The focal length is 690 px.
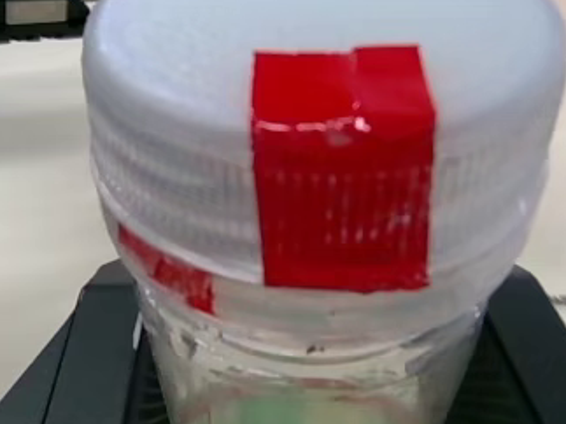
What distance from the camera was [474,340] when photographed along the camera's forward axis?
0.070m

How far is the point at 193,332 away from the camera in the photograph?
61 mm

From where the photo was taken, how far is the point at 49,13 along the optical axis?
200 millimetres

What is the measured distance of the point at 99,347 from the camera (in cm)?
6.6

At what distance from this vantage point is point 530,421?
63 mm

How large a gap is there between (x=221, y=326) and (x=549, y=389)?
0.100 feet

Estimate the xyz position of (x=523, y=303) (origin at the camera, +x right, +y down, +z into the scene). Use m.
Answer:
(0.024, 0.009, 0.071)

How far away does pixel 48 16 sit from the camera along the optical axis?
0.658ft

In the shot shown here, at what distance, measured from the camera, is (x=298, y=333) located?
0.190ft

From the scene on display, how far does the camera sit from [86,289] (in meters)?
0.073

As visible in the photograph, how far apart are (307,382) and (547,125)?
0.030m

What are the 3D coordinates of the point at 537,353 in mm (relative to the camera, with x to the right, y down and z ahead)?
(24, 13, 67)

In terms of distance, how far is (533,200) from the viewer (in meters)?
0.061

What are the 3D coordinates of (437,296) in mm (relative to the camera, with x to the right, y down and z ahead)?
(13, 7, 59)

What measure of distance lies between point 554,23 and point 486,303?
0.027 m
